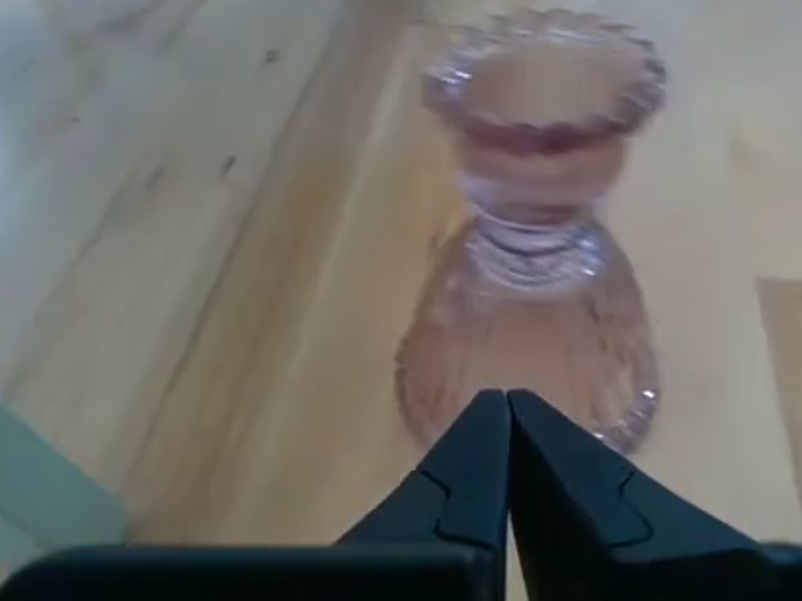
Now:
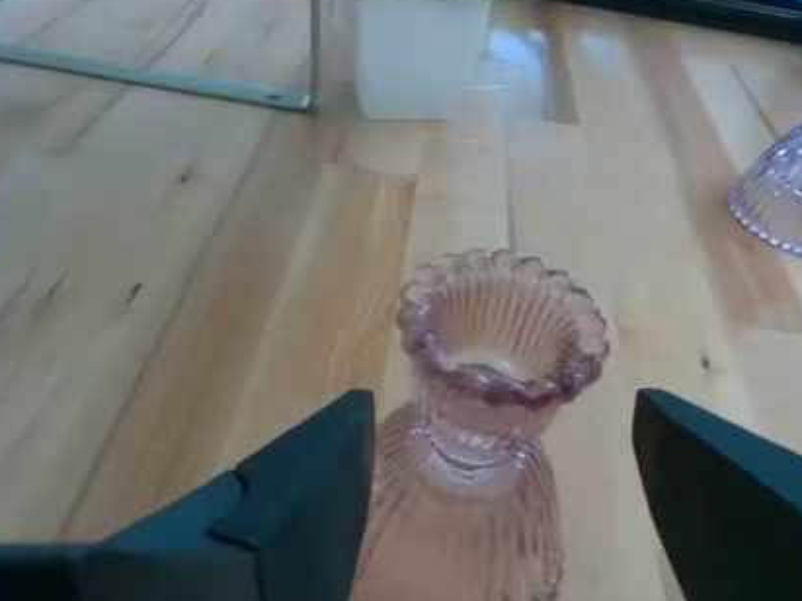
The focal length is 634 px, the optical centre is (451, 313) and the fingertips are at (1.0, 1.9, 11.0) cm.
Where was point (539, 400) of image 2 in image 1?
[601, 134]
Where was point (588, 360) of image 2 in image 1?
[646, 88]
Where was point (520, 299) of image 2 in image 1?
[573, 57]
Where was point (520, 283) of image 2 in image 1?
[573, 41]
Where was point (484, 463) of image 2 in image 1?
[553, 244]
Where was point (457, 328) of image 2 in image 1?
[507, 96]
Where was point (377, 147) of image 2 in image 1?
[458, 2]
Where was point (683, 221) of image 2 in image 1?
out of view
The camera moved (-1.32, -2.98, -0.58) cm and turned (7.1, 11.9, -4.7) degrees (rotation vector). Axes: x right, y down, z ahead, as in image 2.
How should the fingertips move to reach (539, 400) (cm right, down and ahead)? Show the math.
Match in image 1: (601, 134)
Lens distortion: small
Without the rotation = (601, 134) rotated by (-7.1, -11.9, 4.7) degrees = (475, 227)
Disparity in y = 227 − 400 = -173 px
Pixels from centre = 227 − 313 = -86 px
Depth = (focal length × move down − pixels from centre × move ahead) / disparity = (634 × (-2.98) − (-86) × (-0.58)) / (-173) = (-1889.32 − 49.88) / (-173) = -1939.2 / (-173) = 11.2 cm
Right of the camera = (x − centre x) × depth / focal length = (539 − 451) × 11.2 / 634 = 1.6 cm
Down from the camera = (y − centre y) × depth / focal length = (400 − 313) × 11.2 / 634 = 1.5 cm
Offset = (right, down, depth) − fingertips = (1.6, 1.5, 11.2) − (1.0, 1.9, 11.0) = (0.6, -0.4, 0.2) cm
Between the fingers? yes
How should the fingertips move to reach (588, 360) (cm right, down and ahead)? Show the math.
Match in image 1: (646, 88)
Lens distortion: small
Without the rotation = (646, 88) rotated by (-7.1, -11.9, 4.7) degrees = (518, 191)
Disparity in y = 191 − 360 = -169 px
Pixels from centre = 191 − 313 = -122 px
Depth = (focal length × move down − pixels from centre × move ahead) / disparity = (634 × (-2.98) − (-122) × (-0.58)) / (-169) = (-1889.32 − 70.76) / (-169) = -1960.08 / (-169) = 11.6 cm
Right of the camera = (x − centre x) × depth / focal length = (588 − 451) × 11.6 / 634 = 2.5 cm
Down from the camera = (y − centre y) × depth / focal length = (360 − 313) × 11.6 / 634 = 0.9 cm
Offset = (right, down, depth) − fingertips = (2.5, 0.9, 11.6) − (1.0, 1.9, 11.0) = (1.5, -1.0, 0.6) cm
Between the fingers? maybe
